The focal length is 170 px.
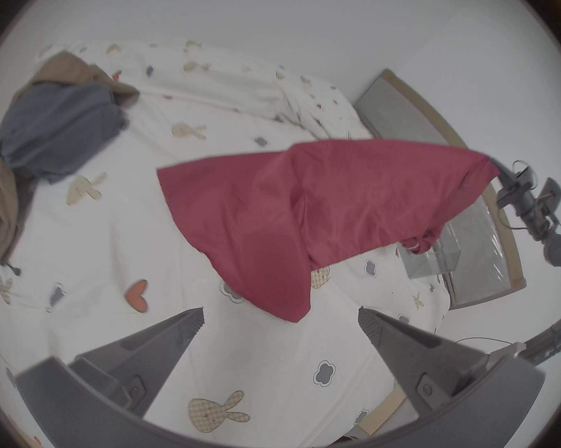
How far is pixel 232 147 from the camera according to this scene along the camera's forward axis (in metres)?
0.348

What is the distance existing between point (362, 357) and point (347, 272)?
0.593ft

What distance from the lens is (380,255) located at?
402 mm

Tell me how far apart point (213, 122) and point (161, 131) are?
0.433ft

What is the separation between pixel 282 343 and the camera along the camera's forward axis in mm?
213

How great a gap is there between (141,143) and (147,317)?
1.042ft

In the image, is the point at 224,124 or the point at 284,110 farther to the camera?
the point at 284,110

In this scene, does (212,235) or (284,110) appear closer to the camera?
(212,235)

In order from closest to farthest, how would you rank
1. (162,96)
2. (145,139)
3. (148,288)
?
(148,288), (145,139), (162,96)

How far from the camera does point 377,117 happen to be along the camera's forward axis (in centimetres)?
90.0

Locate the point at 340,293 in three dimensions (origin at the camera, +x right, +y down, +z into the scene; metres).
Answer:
(0.117, 0.134, 0.294)

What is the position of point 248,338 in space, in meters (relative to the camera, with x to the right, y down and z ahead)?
(-0.045, 0.160, 0.199)

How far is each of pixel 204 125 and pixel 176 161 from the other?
5.74 inches

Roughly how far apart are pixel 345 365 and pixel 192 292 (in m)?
0.294

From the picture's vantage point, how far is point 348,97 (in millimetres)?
982

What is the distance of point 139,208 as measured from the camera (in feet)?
0.681

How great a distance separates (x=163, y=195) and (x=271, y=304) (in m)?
0.243

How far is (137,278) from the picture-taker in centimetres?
16.9

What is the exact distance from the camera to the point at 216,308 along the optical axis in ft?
0.658

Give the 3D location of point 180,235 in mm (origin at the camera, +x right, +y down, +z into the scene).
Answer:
(-148, 17, 222)

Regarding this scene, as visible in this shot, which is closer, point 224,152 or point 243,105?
point 224,152

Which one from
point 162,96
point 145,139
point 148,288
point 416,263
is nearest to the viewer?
point 148,288

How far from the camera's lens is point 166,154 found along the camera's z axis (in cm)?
26.6
